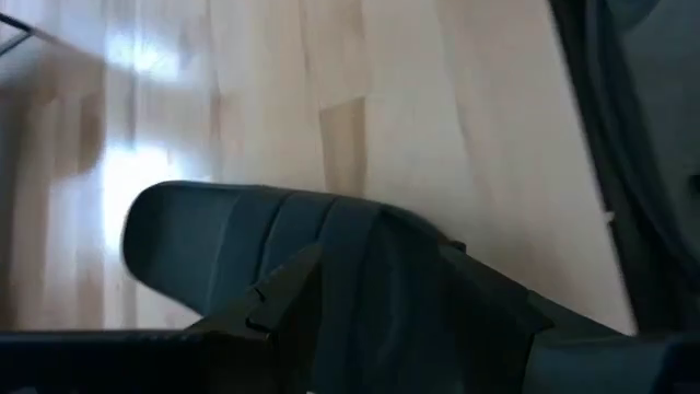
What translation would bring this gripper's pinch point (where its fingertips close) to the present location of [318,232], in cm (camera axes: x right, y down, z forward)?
(-2.4, -0.5, 4.1)

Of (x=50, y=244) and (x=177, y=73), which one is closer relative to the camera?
(x=177, y=73)

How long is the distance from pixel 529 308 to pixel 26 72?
57.9 centimetres

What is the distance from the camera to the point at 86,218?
1.106ft

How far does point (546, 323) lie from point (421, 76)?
17.5cm

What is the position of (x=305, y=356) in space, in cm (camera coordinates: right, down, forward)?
(-1.1, 3.7, 8.4)

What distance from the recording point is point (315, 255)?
0.096 m

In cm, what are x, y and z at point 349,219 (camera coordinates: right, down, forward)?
(-0.1, 0.8, 15.0)

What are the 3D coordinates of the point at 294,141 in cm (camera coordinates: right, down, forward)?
(-3.9, -4.0, 24.1)

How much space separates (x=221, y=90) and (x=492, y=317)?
272mm

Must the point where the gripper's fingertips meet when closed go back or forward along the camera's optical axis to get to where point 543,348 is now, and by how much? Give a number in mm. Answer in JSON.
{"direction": "back", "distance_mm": 56}

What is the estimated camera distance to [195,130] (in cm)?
28.7

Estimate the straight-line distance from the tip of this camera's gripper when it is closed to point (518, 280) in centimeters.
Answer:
9.6

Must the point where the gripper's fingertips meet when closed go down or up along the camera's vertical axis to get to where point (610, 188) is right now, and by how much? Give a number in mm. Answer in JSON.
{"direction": "up", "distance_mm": 24}

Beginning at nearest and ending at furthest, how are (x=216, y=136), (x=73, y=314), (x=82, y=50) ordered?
(x=216, y=136) → (x=73, y=314) → (x=82, y=50)

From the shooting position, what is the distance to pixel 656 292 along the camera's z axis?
0.148 meters

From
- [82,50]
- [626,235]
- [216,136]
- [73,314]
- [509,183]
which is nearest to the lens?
[626,235]

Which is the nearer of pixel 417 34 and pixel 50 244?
pixel 417 34

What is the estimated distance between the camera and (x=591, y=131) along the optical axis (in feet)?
0.541

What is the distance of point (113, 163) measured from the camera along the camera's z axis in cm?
32.9

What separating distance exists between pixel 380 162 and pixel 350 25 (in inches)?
3.85

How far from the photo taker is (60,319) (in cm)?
33.6

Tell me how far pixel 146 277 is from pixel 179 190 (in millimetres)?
68

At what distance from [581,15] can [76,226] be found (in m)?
0.435

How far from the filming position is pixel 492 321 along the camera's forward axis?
0.223 feet

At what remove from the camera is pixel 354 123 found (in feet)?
0.732

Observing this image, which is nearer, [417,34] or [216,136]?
[417,34]
